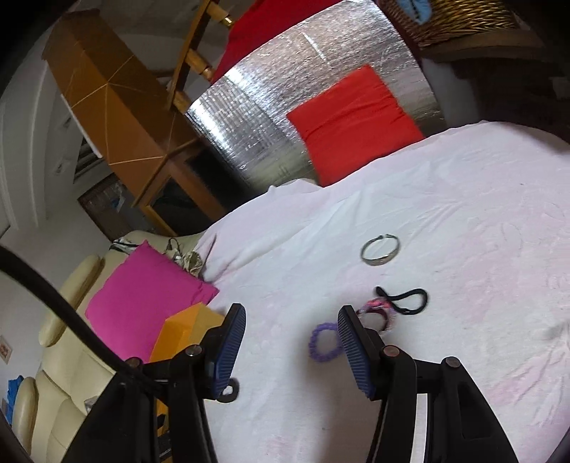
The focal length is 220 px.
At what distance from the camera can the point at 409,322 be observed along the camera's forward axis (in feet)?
0.671

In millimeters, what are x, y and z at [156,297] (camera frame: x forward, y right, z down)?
(540, -380, 136)

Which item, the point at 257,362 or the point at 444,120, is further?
the point at 444,120

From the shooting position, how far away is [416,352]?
6.93 inches

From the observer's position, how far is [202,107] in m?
0.805

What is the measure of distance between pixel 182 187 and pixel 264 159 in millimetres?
402

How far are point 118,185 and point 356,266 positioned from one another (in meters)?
5.086

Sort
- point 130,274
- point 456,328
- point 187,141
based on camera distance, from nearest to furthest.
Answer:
point 456,328 < point 130,274 < point 187,141

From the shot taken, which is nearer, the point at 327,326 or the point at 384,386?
the point at 384,386

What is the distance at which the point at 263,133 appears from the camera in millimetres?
874

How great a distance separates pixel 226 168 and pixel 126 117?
1.984 feet

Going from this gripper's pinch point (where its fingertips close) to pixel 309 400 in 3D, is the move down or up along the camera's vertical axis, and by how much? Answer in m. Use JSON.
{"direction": "down", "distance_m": 0.137}

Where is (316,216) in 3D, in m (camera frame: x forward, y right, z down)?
(0.534, 0.069, -0.084)

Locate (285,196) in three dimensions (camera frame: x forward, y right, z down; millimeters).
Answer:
(620, -7, -157)

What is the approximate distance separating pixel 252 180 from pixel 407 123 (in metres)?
0.765

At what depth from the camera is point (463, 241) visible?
218 millimetres

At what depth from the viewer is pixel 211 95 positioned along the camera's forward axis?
29.95 inches

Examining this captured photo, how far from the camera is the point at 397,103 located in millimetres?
569

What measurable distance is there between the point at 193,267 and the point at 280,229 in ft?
1.031

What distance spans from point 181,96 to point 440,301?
1.290 meters

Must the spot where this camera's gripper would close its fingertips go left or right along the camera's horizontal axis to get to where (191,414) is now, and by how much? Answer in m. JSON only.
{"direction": "left", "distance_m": 0.029}

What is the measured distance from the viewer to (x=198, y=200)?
36.23 inches

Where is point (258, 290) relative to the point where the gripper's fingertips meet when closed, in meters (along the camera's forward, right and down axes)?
(0.323, -0.065, 0.047)

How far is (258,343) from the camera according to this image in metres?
0.333

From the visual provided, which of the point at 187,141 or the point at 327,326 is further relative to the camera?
the point at 187,141

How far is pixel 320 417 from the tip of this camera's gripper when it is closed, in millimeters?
158

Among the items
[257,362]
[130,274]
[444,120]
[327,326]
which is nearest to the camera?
[327,326]
